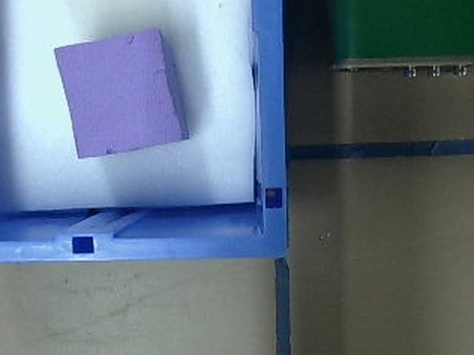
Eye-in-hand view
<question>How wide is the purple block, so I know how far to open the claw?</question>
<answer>about 59 millimeters</answer>
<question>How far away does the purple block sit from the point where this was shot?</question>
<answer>about 380 millimeters</answer>
